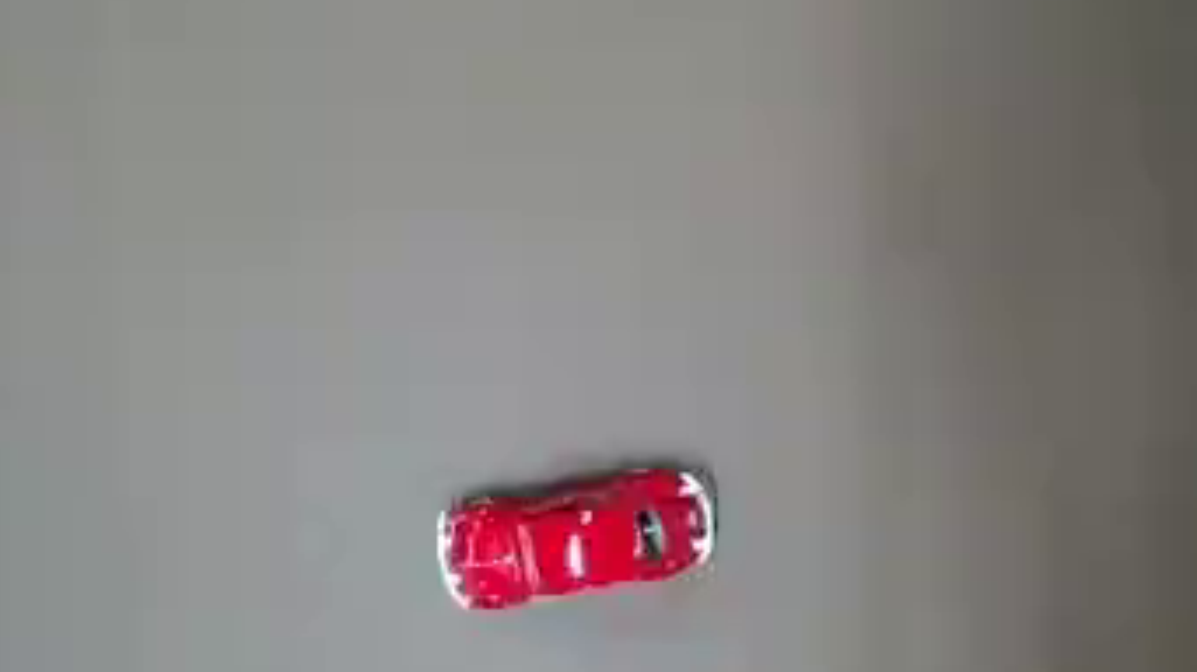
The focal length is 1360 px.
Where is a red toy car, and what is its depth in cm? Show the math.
Location: (631, 526)
Opposite edges: (443, 561), (712, 514)
Size in the image = √((712 - 443)² + (561 - 514)²) = 273 px
Physical size ≈ 11.5 cm
Distance from the camera = focal length · physical size / size in the image = 1360 · 11.5 / 273 = 57.3 cm
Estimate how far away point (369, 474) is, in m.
0.585
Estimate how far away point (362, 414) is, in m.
0.581
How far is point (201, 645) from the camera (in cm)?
59.5
